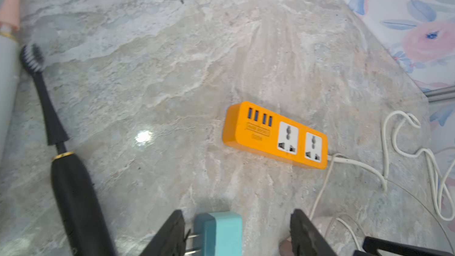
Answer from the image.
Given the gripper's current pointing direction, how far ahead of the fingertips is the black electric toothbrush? around 3.5 cm
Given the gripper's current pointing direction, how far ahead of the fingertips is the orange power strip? around 13.8 cm
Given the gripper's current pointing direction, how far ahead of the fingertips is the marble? around 20.3 cm
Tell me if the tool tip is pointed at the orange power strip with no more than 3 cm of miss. no
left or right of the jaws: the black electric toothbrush left
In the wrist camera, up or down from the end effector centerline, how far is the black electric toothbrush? down: 5.7 cm
